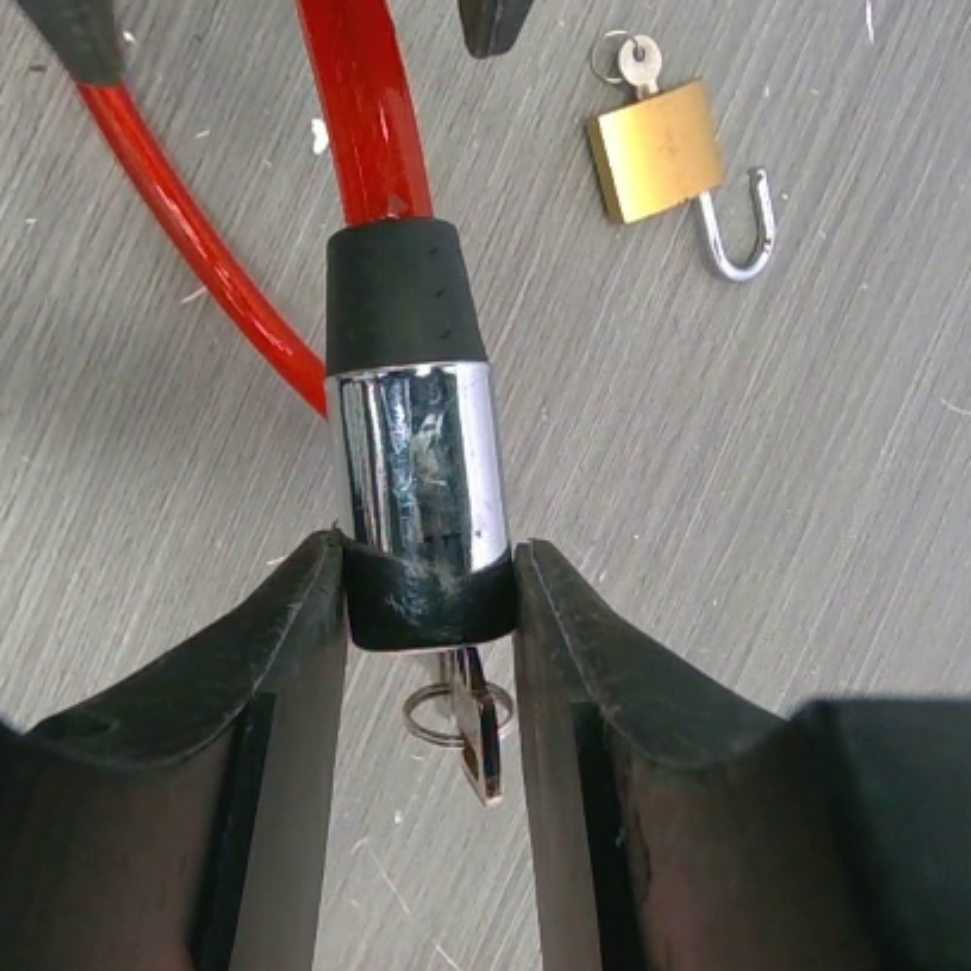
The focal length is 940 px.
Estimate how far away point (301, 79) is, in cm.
29.4
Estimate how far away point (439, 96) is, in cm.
31.4
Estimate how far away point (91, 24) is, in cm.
11.8
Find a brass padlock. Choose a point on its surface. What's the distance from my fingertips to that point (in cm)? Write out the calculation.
Where the fingertips would meet: at (430, 556), depth ≈ 14.9 cm
Brass padlock: at (655, 146), depth ≈ 33.3 cm
Ahead = object depth − fingertip depth = 33.3 − 14.9 = 18.4 cm
Right of the fingertips ≈ 7.8 cm
Down from the fingertips ≈ -12.4 cm
Total distance = √(ahead² + right² + down²) = √(18.4² + 7.8² + (-12.4)²) = 23.5 cm
